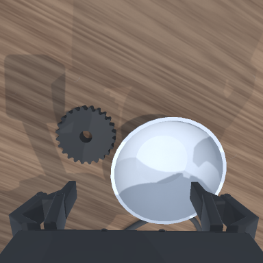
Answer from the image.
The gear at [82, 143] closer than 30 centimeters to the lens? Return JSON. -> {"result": true}
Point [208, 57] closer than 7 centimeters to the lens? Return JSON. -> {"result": false}
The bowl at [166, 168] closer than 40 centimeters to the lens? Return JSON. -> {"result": true}
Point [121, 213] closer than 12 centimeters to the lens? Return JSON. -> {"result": false}
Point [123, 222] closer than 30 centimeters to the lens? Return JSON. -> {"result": true}
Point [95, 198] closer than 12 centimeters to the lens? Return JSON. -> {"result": false}
